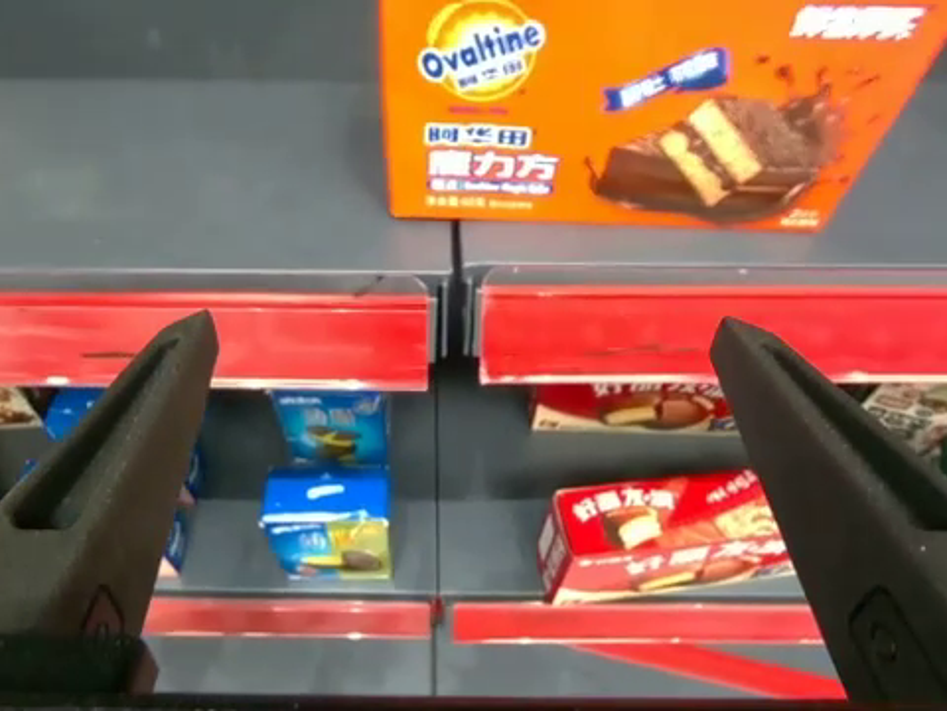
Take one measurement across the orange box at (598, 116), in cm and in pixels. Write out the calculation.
Physical span ≈ 18.7 cm
Opposite edges: (383, 116), (898, 116)
Apparent span = 898 - 383 = 515 px
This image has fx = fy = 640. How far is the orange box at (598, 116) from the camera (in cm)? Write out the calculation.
Depth = focal length * physical span / apparent span = 640 * 18.7 / 515 = 23.2 cm
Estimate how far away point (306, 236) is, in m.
0.275
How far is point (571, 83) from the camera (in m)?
0.232
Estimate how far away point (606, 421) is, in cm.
67.4
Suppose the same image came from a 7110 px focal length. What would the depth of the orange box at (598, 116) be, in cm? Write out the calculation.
Depth = focal length * physical span / apparent span = 7110 * 18.7 / 515 = 258.2 cm
